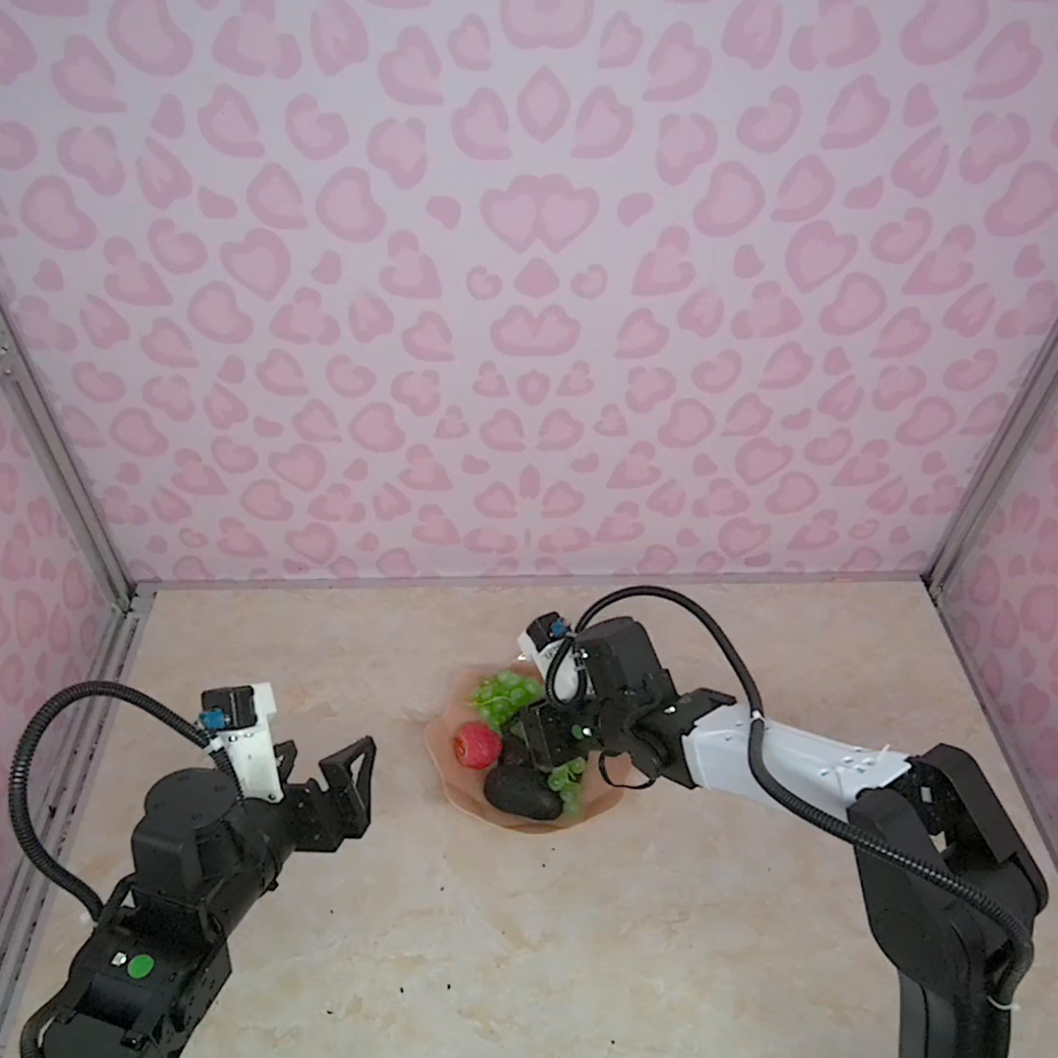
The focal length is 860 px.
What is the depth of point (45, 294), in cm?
94.3
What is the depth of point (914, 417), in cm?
107.1
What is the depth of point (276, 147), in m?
0.843
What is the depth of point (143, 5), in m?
0.756
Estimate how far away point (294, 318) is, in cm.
97.1
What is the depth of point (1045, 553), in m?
1.055
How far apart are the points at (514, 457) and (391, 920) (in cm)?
59.1
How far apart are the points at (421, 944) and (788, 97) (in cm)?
90.9
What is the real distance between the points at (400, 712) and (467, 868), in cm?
23.2
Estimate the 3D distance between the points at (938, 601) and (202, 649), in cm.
106.1
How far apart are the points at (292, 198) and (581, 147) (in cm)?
29.5
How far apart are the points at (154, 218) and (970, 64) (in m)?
0.800
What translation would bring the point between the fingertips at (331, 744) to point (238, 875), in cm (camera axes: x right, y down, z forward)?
-3.1, 7.0, -17.4
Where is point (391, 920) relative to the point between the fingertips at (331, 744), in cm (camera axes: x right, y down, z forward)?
3.3, 20.5, 16.9
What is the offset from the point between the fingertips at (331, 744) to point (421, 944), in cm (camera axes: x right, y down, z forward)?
6.8, 22.5, 15.1
